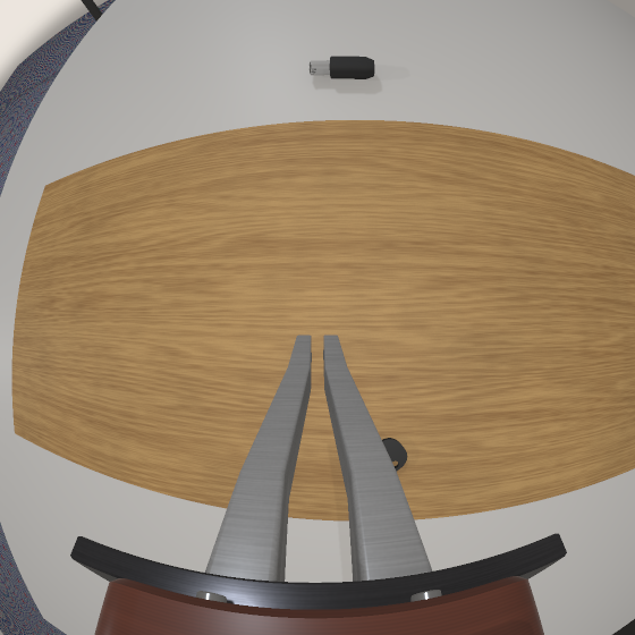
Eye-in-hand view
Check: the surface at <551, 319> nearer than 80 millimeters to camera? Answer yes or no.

No

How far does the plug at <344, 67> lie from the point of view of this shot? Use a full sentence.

The plug at <344, 67> appears at a camera distance of 166 millimeters.

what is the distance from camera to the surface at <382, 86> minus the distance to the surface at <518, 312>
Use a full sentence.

How much farther the surface at <382, 86> is than the surface at <518, 312> from the camera: 29 millimeters.

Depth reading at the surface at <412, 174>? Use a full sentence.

The camera's distance to the surface at <412, 174> comes out to 162 millimeters.

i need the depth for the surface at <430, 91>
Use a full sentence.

The surface at <430, 91> lies at roughly 171 millimeters from the camera.

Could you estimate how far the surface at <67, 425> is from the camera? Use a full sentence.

From where the picture was taken, the surface at <67, 425> is about 163 millimeters away.

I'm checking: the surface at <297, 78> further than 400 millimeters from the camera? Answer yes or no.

No

